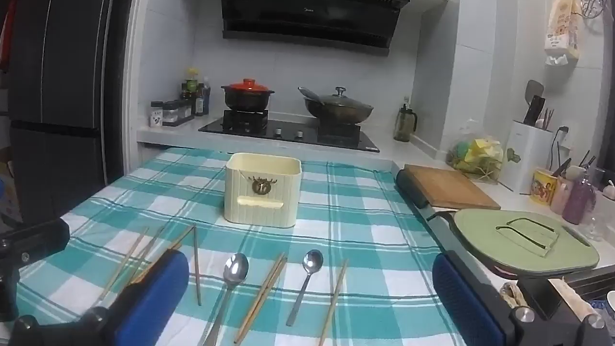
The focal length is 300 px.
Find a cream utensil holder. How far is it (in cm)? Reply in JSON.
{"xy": [262, 192], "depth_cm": 59.9}
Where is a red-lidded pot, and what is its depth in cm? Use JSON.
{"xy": [243, 96], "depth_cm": 124.8}
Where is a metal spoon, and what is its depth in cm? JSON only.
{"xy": [235, 270], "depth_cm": 44.3}
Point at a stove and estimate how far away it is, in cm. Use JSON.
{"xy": [235, 122], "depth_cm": 127.9}
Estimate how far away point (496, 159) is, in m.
0.915
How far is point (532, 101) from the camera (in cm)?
80.6
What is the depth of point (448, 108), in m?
1.100
